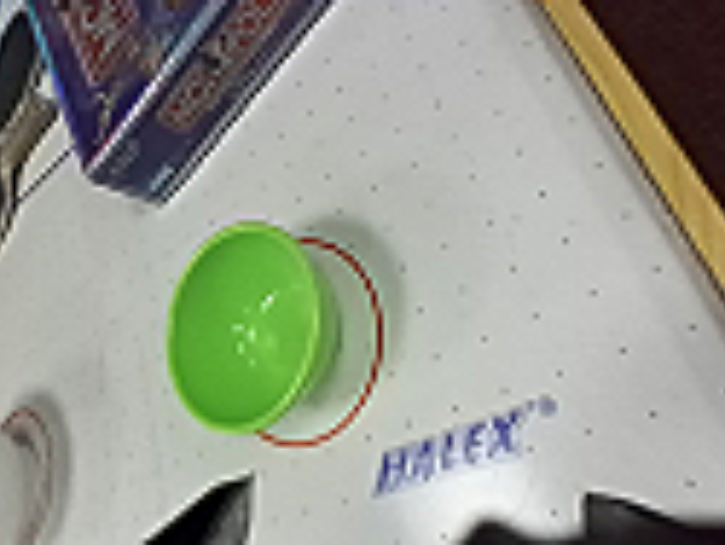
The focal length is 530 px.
Going by depth from the camera, is the gaming table at (553, 263) the nearer one relative to point (182, 205)?
A. Yes
B. No

A

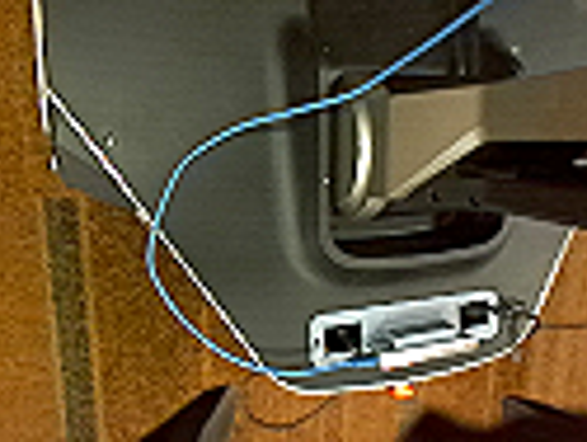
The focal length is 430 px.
Going by depth from the camera, is point (124, 265) the nearer one relative to point (500, 298)?
A. Yes
B. No

B

